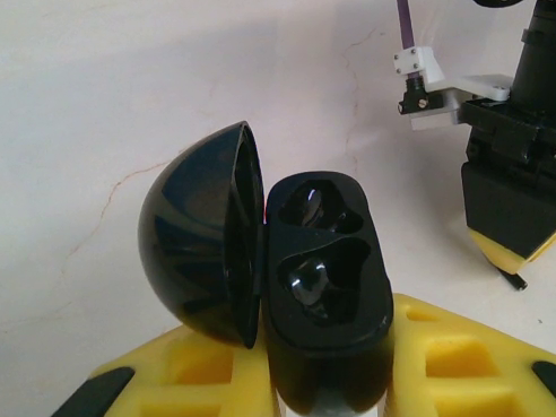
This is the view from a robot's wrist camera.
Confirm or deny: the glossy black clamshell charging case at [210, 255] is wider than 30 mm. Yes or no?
yes
